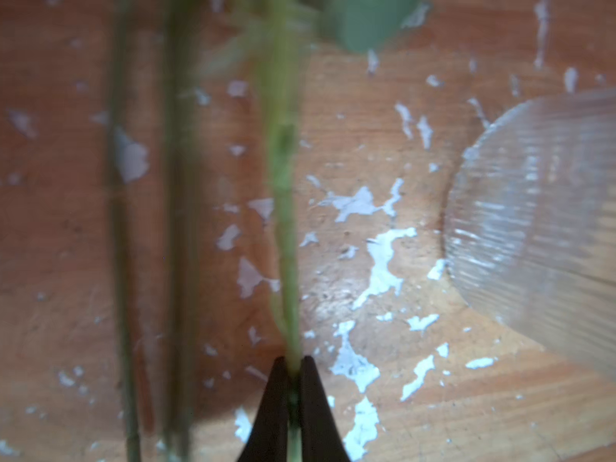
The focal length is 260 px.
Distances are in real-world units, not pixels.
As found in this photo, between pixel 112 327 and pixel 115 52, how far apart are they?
0.08 metres

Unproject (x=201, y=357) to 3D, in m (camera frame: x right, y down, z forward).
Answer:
(-0.038, 0.042, 0.092)

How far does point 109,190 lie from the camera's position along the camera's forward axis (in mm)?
73

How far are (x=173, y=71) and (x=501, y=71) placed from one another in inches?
4.56

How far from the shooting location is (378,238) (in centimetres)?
10.1

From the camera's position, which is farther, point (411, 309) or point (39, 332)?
point (411, 309)

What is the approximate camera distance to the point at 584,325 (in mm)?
75

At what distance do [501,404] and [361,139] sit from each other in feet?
0.47

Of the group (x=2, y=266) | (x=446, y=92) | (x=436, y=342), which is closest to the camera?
(x=2, y=266)

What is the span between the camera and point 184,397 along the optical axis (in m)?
0.09

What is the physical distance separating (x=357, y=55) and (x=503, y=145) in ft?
0.20

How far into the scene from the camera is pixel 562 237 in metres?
0.07

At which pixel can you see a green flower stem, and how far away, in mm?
(286, 240), 91 mm

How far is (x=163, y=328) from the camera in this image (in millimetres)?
86

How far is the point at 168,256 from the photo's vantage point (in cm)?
8.2

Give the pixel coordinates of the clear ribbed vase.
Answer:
(556, 223)

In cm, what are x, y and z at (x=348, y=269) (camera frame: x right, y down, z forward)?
(1.5, 1.3, 10.0)

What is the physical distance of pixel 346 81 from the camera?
0.09 metres

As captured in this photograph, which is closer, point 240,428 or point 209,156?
point 209,156

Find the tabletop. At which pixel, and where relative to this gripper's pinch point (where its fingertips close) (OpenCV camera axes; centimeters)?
(17,240), offset (-7.8, -4.5, -2.6)
